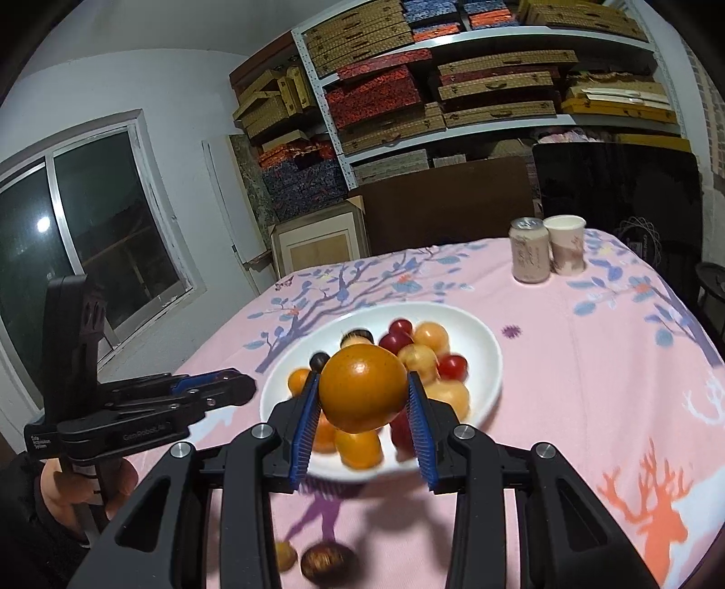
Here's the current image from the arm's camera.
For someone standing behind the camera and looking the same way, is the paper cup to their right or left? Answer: Right.
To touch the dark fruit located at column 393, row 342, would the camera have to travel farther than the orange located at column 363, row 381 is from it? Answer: Yes.
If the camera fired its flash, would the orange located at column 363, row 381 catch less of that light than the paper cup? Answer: No.
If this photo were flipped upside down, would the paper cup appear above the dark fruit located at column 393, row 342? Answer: No.
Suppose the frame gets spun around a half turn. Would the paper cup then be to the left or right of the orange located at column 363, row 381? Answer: Left.
